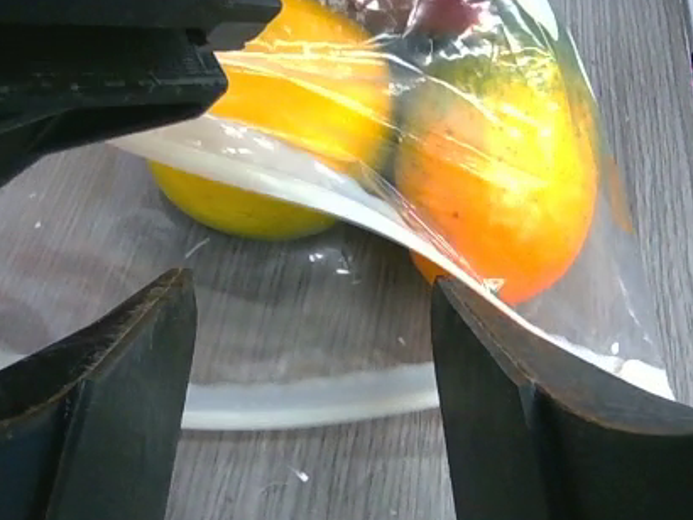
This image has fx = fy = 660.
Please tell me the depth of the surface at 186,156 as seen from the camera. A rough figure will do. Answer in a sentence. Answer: The surface at 186,156 sits about 14 cm away.
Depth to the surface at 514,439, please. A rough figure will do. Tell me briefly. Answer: Looks like 9 cm.
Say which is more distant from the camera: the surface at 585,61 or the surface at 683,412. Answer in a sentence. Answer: The surface at 585,61 is farther.
